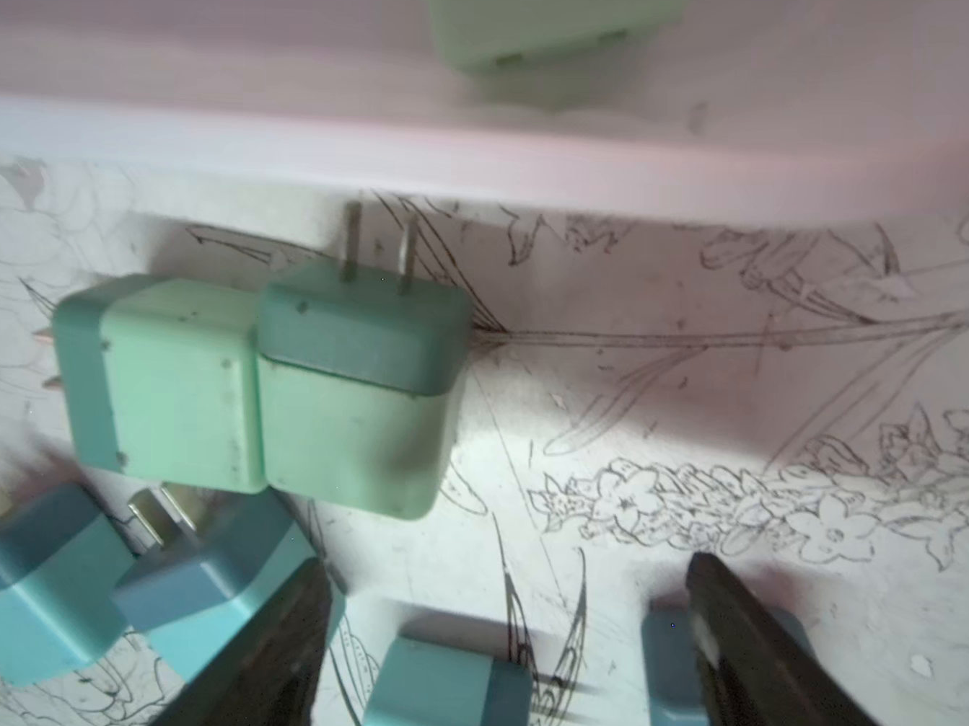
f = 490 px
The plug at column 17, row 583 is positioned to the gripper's left.
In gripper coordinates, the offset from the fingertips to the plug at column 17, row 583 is 13.3 cm left, 3.2 cm down and 2.3 cm forward.
